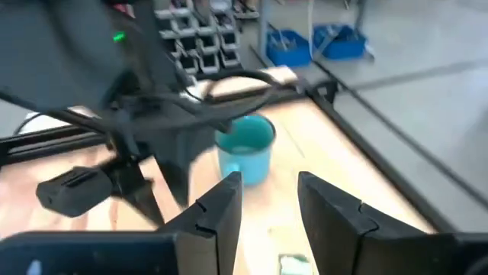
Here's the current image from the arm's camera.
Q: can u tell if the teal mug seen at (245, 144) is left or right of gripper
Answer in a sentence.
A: The teal mug seen at (245, 144) lies to the gripper's left.
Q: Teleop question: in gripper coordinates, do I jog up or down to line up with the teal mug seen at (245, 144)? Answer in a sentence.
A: To aim directly at the teal mug seen at (245, 144), the end effector must shift, in its own frame, down.
